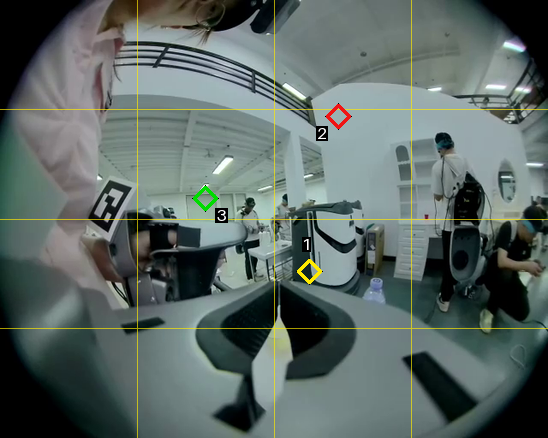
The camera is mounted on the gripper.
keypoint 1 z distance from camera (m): 1.3
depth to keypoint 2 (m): 2.1
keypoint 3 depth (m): 5.7
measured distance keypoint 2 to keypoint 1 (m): 2.8
